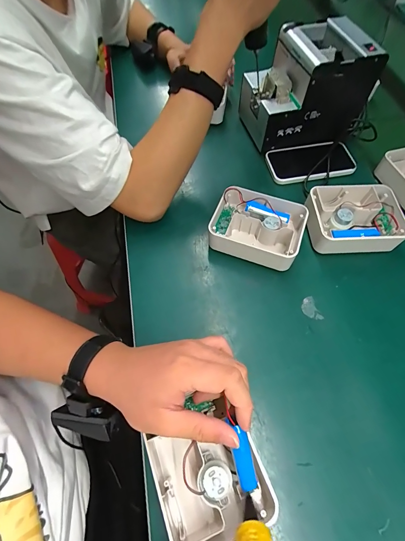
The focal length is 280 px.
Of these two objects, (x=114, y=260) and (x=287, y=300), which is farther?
(x=114, y=260)

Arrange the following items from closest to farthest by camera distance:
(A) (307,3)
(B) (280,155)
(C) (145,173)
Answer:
(C) (145,173)
(B) (280,155)
(A) (307,3)

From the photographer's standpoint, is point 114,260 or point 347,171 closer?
point 347,171

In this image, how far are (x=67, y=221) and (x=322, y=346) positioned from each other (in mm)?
535

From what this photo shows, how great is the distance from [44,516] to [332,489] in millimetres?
302

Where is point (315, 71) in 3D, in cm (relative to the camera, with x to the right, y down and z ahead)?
(16.3, -28.7, 41.2)

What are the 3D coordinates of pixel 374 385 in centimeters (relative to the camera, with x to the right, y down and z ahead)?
(20.6, 13.8, 34.1)

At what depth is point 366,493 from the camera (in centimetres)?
29.0

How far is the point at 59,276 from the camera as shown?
52.44 inches

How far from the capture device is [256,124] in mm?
503

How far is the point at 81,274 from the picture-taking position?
117.8cm

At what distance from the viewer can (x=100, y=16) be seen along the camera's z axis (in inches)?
21.09

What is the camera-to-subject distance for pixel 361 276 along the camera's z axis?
1.362 ft

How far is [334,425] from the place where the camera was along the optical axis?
0.321 meters

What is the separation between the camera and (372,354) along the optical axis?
359mm

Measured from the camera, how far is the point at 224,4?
1.061 feet

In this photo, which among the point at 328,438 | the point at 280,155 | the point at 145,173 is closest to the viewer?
the point at 328,438

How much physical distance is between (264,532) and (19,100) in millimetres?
475

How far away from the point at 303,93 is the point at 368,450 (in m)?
0.491

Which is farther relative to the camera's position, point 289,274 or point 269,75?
point 269,75

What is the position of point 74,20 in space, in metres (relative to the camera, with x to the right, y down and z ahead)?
(-0.192, -0.375, 0.428)

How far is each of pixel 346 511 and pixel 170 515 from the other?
0.175m

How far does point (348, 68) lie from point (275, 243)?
0.283m
